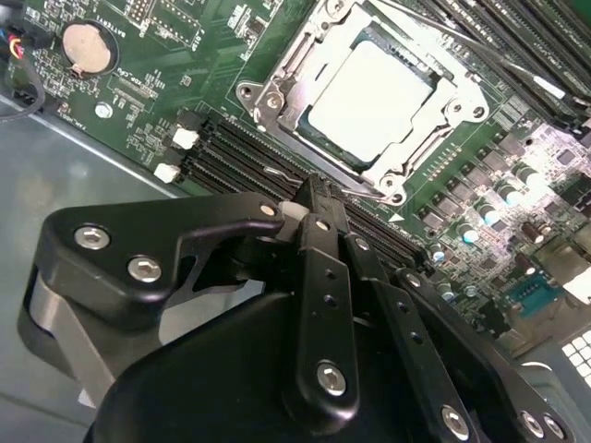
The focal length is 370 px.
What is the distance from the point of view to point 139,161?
18.7cm

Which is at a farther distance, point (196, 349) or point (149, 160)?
point (149, 160)

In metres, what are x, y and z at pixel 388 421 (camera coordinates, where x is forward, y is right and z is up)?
(0.067, 0.017, -0.037)

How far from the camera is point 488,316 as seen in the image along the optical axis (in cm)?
22.7

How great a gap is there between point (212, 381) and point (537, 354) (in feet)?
0.709

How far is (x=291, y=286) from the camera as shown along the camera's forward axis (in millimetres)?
93

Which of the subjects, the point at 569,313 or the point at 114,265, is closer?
the point at 114,265

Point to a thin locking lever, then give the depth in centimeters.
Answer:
(444, 25), 15.2 centimeters

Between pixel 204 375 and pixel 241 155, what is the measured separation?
134 mm

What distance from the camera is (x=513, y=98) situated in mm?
169

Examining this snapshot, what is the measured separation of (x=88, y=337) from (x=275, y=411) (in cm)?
3.5

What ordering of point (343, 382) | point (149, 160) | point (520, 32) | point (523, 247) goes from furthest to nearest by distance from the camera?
point (523, 247) > point (149, 160) > point (520, 32) > point (343, 382)

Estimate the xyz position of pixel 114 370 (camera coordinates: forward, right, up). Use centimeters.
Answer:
(6.1, -3.0, -2.5)

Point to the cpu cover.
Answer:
[281, 85]

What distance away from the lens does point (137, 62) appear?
16.3cm

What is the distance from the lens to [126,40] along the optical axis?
15.9 cm

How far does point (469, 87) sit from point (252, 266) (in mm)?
130

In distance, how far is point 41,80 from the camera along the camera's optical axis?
16.8 centimetres

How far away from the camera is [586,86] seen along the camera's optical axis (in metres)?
0.161
